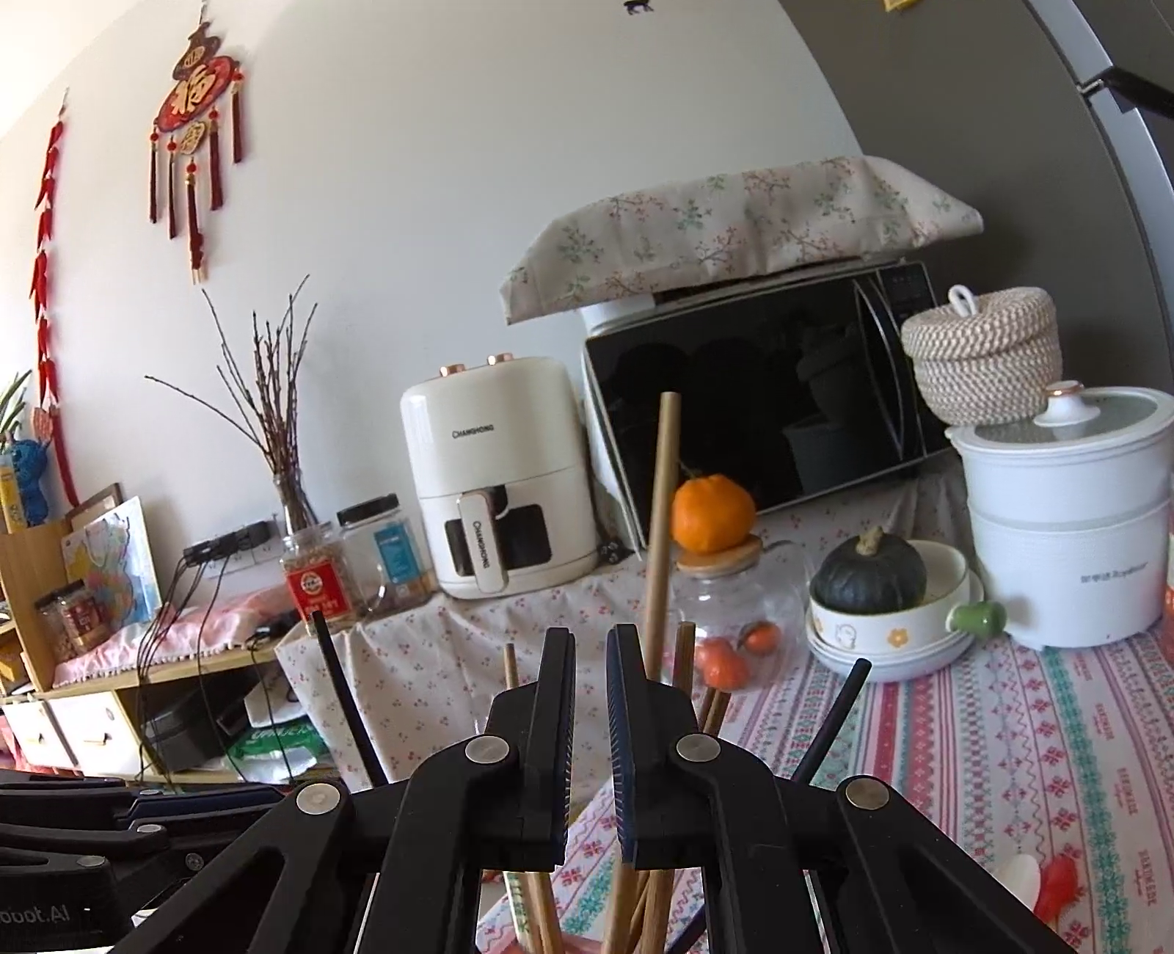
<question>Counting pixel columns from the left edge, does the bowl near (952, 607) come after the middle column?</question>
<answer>yes</answer>
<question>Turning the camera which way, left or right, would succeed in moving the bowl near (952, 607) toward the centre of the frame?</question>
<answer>right</answer>
